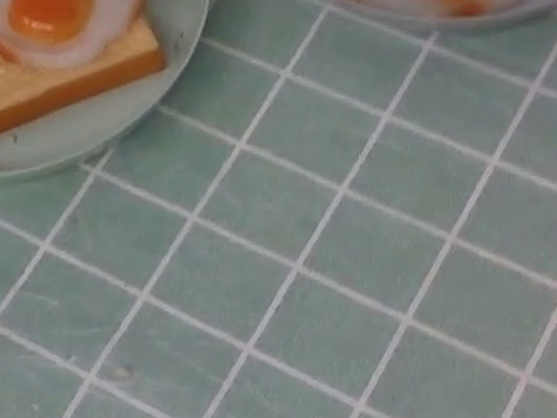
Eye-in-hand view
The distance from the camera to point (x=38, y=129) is 51 centimetres.
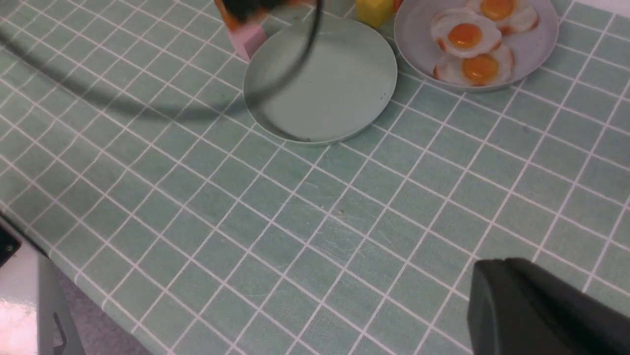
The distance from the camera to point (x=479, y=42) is 53 centimetres.
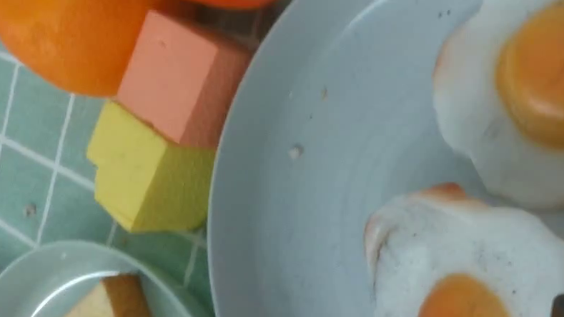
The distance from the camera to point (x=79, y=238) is 31 centimetres.
